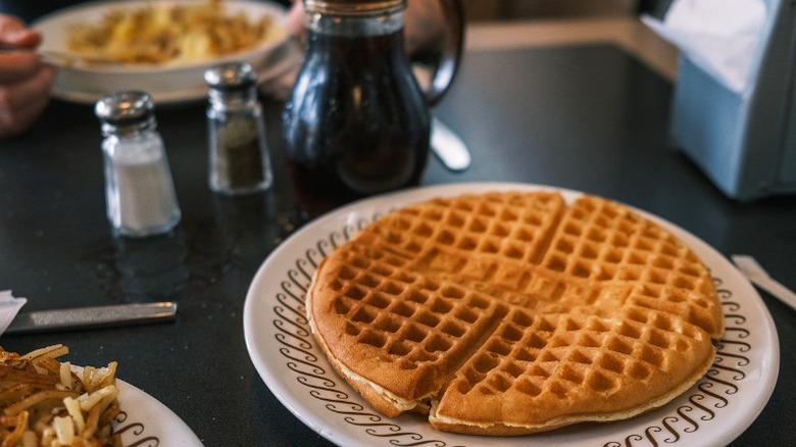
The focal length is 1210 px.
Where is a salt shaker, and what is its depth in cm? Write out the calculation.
Pixel: (136, 166)
Endpoints: (121, 92), (148, 235)
Apparent size = √((148 − 121)² + (235 − 92)²) = 146 px
Real size ≈ 8.5 cm
Distance from the camera = focal length × real size / apparent size = 1210 × 8.5 / 146 = 70.4 cm
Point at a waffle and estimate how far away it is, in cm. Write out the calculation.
Pixel: (515, 311)
Endpoints: (307, 308), (720, 314)
Apparent size = √((720 − 307)² + (314 − 308)²) = 413 px
Real size ≈ 20.3 cm
Distance from the camera = focal length × real size / apparent size = 1210 × 20.3 / 413 = 59.5 cm
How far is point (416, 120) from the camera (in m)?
0.709
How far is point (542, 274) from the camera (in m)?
0.636
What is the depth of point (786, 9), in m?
0.675
